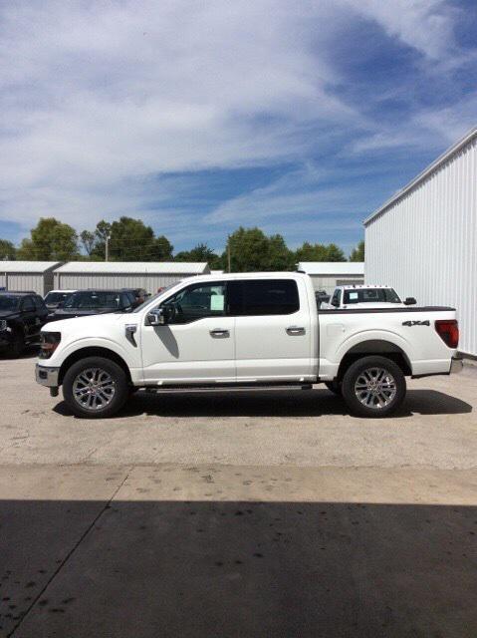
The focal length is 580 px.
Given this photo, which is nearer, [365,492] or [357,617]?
[357,617]

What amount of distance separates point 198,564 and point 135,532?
67 cm

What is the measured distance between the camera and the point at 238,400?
901 centimetres

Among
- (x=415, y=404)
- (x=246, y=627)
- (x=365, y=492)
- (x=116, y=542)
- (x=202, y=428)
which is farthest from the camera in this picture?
(x=415, y=404)

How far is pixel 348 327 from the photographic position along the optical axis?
7.69 metres

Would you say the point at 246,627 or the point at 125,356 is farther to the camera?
the point at 125,356

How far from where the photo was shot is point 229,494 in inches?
193

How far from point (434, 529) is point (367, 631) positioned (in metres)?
1.43

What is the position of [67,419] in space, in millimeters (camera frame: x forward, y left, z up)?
(7754, 2301, -1344)

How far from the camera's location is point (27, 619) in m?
3.07

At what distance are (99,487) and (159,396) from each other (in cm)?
432

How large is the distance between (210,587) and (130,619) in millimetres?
523

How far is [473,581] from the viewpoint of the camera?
3453mm

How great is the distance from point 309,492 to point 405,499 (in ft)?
2.62

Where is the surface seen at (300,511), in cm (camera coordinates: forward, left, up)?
(453, -48, -151)

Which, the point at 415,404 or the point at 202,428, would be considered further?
the point at 415,404

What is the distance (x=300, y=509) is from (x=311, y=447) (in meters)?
1.85

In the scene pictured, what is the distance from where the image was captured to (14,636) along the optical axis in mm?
2932

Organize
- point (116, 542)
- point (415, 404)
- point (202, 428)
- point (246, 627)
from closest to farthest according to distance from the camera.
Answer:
point (246, 627) < point (116, 542) < point (202, 428) < point (415, 404)

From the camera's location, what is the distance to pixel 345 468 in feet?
18.6

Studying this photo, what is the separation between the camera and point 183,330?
7648 millimetres

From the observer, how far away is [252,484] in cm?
515

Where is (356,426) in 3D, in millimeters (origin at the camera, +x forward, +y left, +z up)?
(7375, -1501, -1368)
